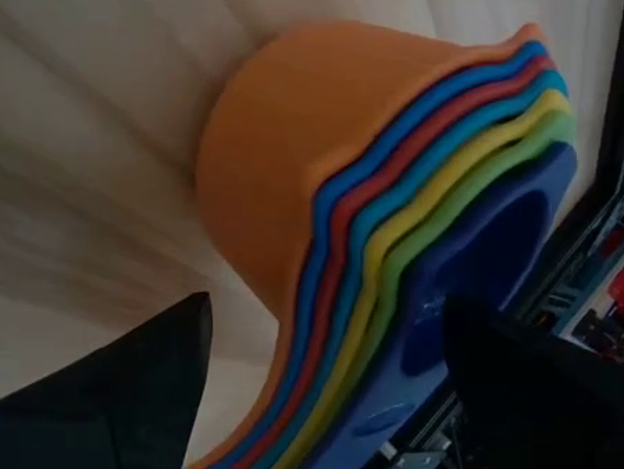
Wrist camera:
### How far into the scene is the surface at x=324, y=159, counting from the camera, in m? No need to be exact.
0.08 meters

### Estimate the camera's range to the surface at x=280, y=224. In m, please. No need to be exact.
0.09 meters

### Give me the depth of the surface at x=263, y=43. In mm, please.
116 millimeters

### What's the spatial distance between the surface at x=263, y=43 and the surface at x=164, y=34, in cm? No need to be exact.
3 centimeters

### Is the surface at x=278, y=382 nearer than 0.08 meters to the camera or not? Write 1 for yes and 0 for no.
0

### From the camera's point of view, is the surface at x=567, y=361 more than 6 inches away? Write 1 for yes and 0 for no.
0

